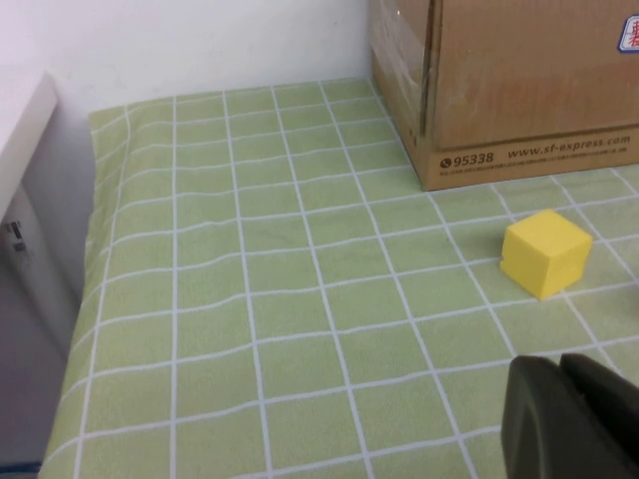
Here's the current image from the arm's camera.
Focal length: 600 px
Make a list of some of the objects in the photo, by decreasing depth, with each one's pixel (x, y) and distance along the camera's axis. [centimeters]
1. brown cardboard box: [474, 92], 40.9 cm
2. yellow cube: [545, 252], 36.0 cm

